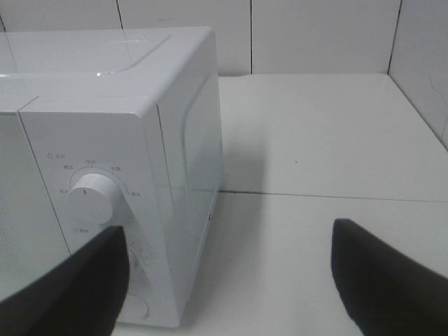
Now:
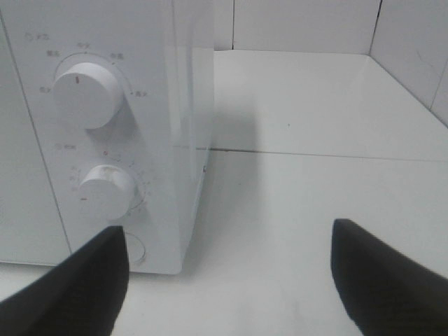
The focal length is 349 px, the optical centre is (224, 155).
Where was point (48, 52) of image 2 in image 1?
[65, 166]
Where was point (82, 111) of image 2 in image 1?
[90, 212]
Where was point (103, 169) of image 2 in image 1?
hidden
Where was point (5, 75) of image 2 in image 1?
[33, 181]
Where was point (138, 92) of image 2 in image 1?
[133, 193]
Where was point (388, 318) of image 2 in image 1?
on the gripper
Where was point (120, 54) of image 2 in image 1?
[117, 167]
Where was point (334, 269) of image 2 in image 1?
on the gripper
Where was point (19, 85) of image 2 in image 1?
[43, 188]
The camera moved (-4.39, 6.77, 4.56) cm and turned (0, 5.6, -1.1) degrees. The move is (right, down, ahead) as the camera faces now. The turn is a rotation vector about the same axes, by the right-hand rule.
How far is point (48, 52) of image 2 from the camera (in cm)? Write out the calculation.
Same point in image 1: (65, 166)
Lens distortion: small
With the camera's turn undone = (65, 166) rotated by (0, -5.6, 1.1) degrees = (22, 163)
Shift in y = 163 - 52 = 111 px
Pixels from centre = 163 - 155 = 8 px
Depth = (focal length × move down - pixels from centre × move ahead) / shift = (349 × 6.77 - 8 × 4.56) / 111 = (2362.73 - 36.48) / 111 = 2326.25 / 111 = 21.0 cm
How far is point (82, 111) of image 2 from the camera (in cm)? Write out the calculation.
Same point in image 1: (90, 212)
Lens distortion: small
With the camera's turn undone = (90, 212) rotated by (0, -5.6, 1.1) degrees = (48, 211)
Shift in y = 211 - 111 = 100 px
Pixels from centre = 211 - 155 = 56 px
Depth = (focal length × move down - pixels from centre × move ahead) / shift = (349 × 6.77 - 56 × 4.56) / 100 = (2362.73 - 255.36) / 100 = 2107.37 / 100 = 21.1 cm
